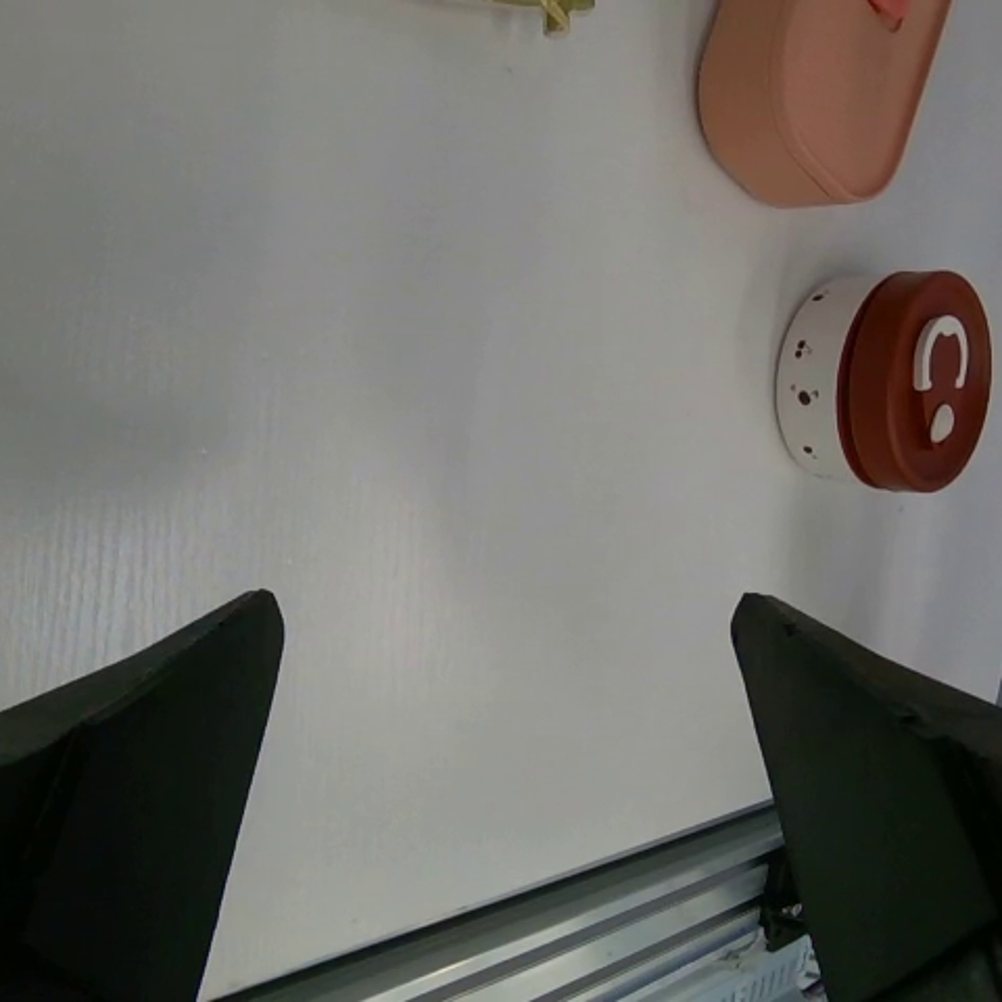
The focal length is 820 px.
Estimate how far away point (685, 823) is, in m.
0.454
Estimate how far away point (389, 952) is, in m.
0.338
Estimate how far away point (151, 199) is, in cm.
23.5
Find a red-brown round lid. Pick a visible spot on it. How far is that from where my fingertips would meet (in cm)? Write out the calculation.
Where the fingertips would meet: pixel (512, 614), depth: about 14.9 cm
Red-brown round lid: pixel (921, 349), depth: about 40.2 cm
Ahead = object depth - fingertip depth = 40.2 - 14.9 = 25.3 cm
Right of the fingertips: about 20.0 cm
Down from the fingertips: about -9.8 cm
Total distance = sqrt(ahead^2 + right^2 + down^2) = sqrt(25.3^2 + 20.0^2 + (-9.8)^2) = 33.7 cm
